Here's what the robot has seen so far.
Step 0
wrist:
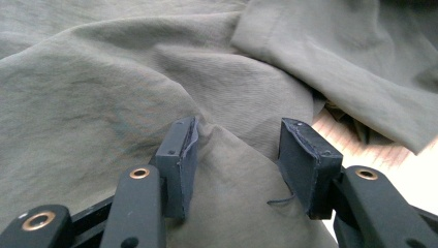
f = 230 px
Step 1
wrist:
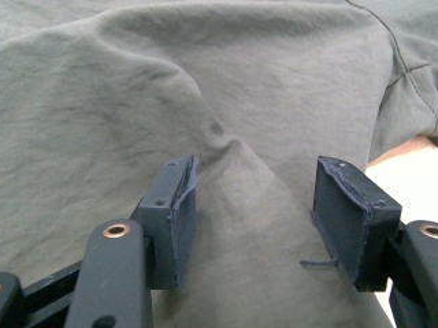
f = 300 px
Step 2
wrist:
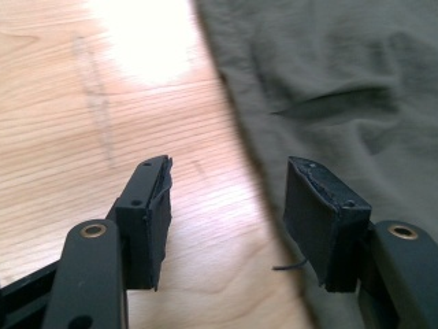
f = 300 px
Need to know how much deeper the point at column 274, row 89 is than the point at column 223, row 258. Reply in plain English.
Roughly 0.050 m.
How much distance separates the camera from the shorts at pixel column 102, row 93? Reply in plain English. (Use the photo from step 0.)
About 0.108 m.
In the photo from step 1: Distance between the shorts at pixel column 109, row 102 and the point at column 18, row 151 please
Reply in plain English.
Somewhere around 0.036 m.
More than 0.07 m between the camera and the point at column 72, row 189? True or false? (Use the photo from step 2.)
True
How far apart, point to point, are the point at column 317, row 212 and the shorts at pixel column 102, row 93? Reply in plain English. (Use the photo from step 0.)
It comes to 0.106 m.
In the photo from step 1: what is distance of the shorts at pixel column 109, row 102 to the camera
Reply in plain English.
About 0.115 m.
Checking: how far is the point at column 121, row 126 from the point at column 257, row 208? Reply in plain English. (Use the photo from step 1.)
The distance is about 0.060 m.
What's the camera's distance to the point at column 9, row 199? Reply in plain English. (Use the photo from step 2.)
Its depth is about 0.118 m.
